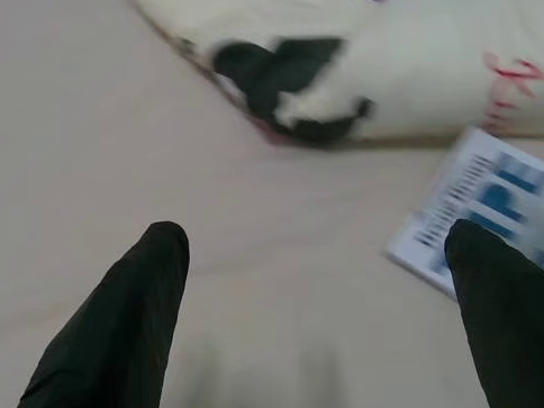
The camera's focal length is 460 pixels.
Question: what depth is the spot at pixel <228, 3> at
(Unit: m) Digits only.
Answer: 0.490

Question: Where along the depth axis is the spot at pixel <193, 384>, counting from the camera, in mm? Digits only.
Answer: 312

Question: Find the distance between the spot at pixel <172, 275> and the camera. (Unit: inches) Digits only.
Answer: 3.7

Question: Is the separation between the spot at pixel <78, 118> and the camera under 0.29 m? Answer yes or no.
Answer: no

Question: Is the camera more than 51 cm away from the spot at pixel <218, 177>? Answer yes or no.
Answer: no

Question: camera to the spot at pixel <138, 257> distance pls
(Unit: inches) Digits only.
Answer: 3.5

